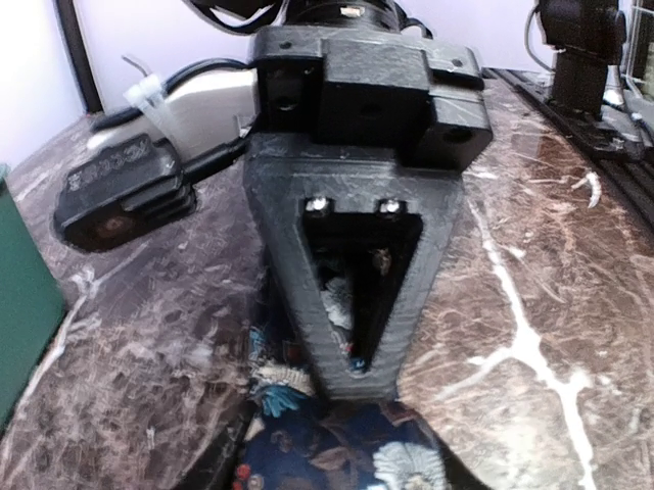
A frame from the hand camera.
I'm teleoperating. How do I nudge the gripper in its own frame to get to the green tray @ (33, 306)? Round it. Reply in plain English.
Move the gripper 6 inches to the left, 0 inches up and 2 inches forward.
